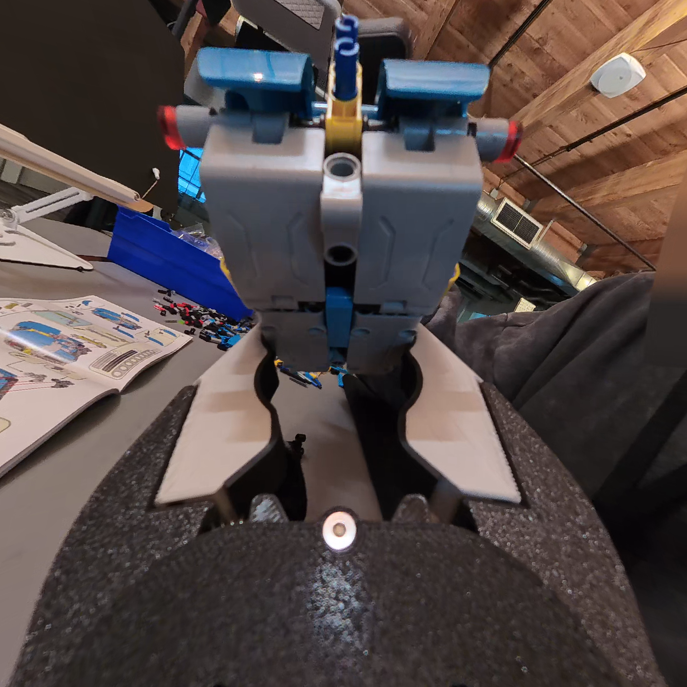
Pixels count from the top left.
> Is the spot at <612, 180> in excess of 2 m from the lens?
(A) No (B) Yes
B
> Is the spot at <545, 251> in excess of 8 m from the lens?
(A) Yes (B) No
B
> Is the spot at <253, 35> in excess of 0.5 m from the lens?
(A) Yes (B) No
A
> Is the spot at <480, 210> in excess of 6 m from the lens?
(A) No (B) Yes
A
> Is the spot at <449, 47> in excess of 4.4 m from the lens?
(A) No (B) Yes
A
